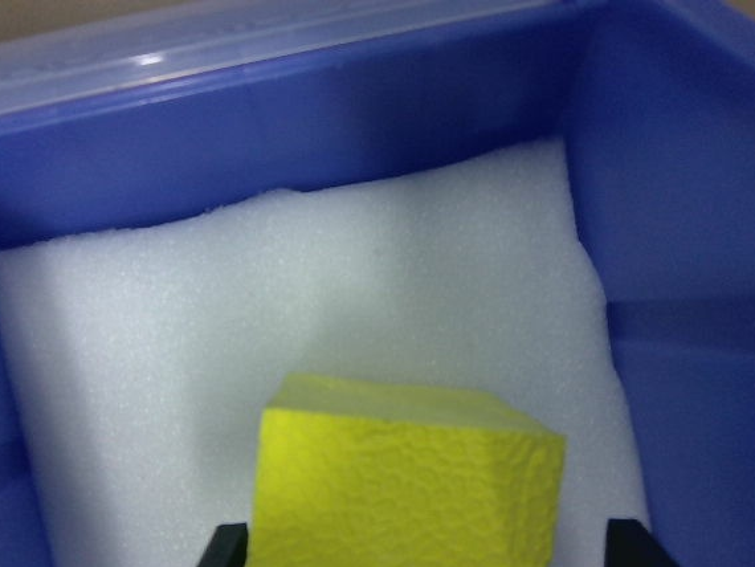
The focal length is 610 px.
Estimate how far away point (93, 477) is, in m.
0.172
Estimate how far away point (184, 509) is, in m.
0.174
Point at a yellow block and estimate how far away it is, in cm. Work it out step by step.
Position in the image: (405, 500)
Opposite edges: (255, 503), (553, 531)
Apparent span = sqrt((553 - 255)**2 + (531 - 503)**2) = 299 px
Actual span ~ 5.7 cm
Distance from the camera = focal length * actual span / apparent span = 610 * 5.7 / 299 = 11.6 cm
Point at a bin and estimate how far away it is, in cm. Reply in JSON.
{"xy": [164, 115], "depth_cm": 14.6}
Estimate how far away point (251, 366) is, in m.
0.175
